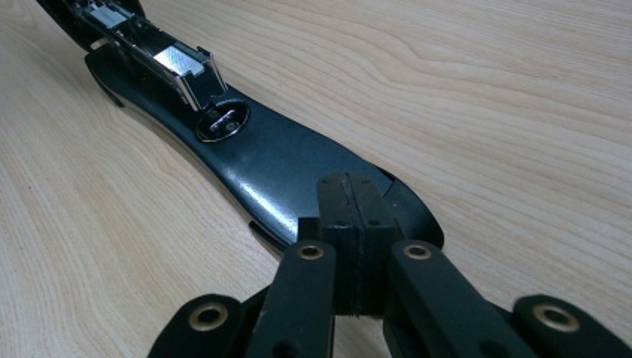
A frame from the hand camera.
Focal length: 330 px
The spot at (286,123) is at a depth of 15 cm.
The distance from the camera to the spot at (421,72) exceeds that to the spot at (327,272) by 11 cm.
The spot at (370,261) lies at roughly 8 cm from the camera.
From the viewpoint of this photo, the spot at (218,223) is 14 cm away.
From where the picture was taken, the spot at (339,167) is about 11 cm away.
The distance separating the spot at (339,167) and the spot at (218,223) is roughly 6 cm.
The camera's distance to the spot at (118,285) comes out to 13 cm.
